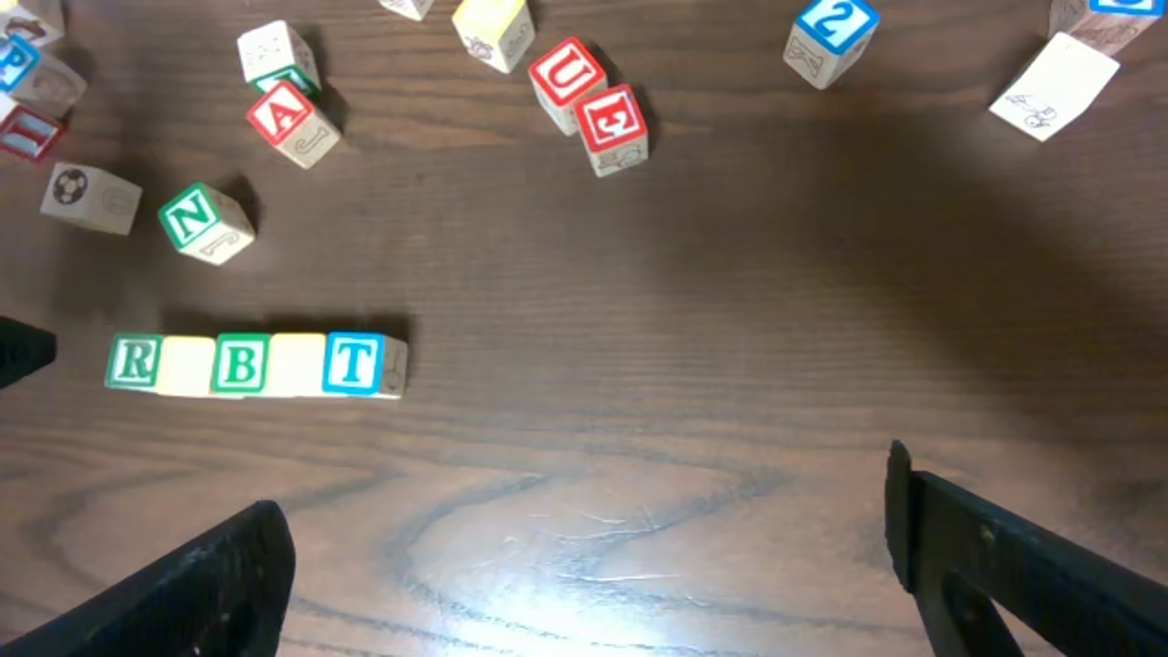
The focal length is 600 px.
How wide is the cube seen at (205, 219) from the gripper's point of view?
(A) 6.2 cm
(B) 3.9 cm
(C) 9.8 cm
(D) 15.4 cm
B
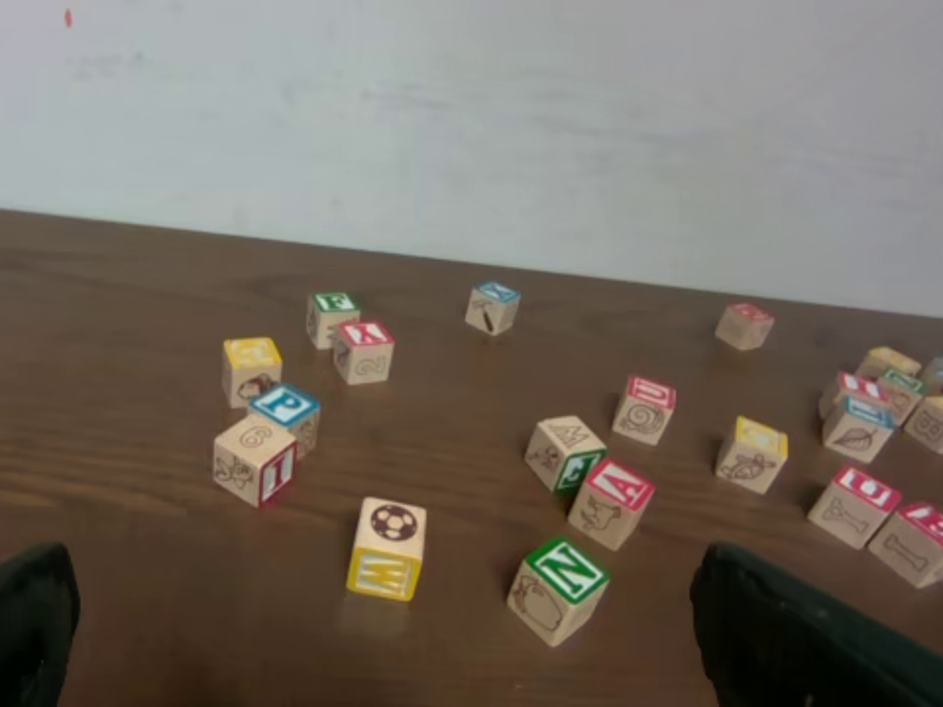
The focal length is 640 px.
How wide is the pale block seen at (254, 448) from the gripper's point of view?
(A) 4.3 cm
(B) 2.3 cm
A
